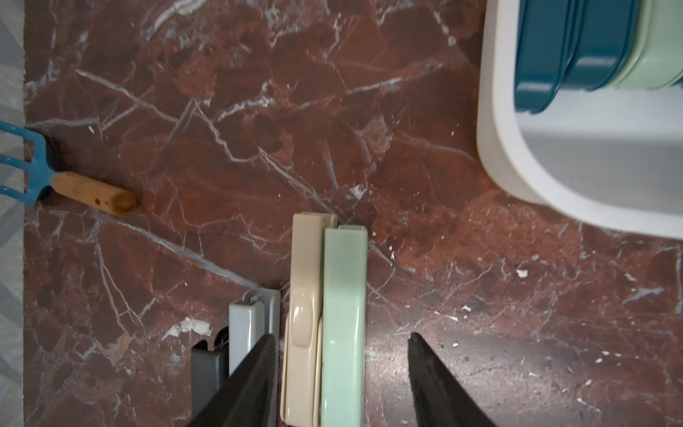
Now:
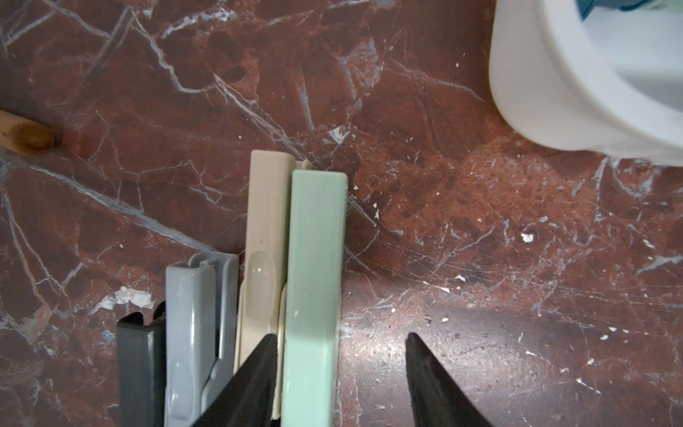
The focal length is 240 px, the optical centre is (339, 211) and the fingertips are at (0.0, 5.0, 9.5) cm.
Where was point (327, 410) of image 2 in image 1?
[358, 423]
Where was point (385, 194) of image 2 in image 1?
[398, 239]
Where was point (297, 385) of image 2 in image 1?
[332, 402]
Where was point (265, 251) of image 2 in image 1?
[305, 292]
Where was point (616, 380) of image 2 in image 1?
[614, 399]
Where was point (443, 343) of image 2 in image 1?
[455, 365]
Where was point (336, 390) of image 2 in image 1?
[365, 407]
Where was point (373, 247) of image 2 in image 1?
[390, 283]
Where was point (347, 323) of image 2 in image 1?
[371, 347]
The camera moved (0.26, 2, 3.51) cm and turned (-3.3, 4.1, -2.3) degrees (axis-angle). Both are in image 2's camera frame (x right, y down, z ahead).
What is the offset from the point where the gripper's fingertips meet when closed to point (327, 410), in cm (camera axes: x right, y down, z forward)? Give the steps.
Same point in image 1: (358, 423)
Lens distortion: small, but non-square pixels can throw off triangulation
Depth by eye ≈ 12.3 cm
Right of the camera ≈ -0.6 cm
Down from the camera ≈ 9.6 cm
Offset = (right, down, depth) - fingertips = (-0.6, 9.6, 12.3) - (0.0, 5.0, 9.5) = (-0.6, 4.6, 2.8) cm
Would closing now pinch that exact spot? no
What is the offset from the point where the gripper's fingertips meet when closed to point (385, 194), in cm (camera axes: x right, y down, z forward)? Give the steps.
Same point in image 1: (398, 239)
Lens distortion: small, but non-square pixels can throw off triangulation
Depth by eye ≈ 14.6 cm
Right of the camera = (x - centre x) · depth / focal length = (385 - 339) · 14.6 / 240 = 2.8 cm
Down from the camera = (y - centre y) · depth / focal length = (194 - 211) · 14.6 / 240 = -1.0 cm
Offset = (right, down, depth) - fingertips = (2.8, -1.0, 14.6) - (0.0, 5.0, 9.5) = (2.8, -6.0, 5.1) cm
Would closing now pinch that exact spot? no
